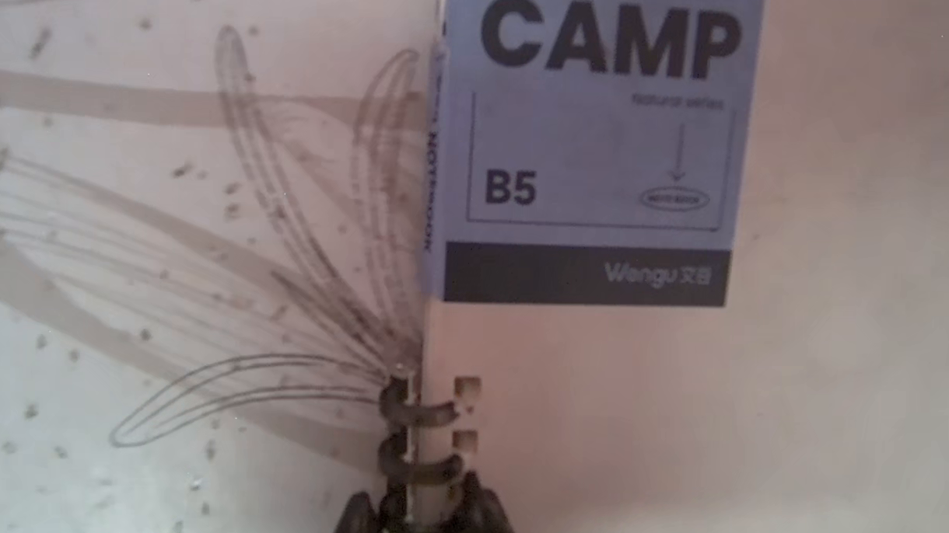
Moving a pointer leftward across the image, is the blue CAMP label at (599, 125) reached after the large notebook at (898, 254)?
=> yes
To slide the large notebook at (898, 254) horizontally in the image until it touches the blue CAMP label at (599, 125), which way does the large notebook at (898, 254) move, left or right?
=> left
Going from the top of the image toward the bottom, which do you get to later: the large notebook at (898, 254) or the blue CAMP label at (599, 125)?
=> the large notebook
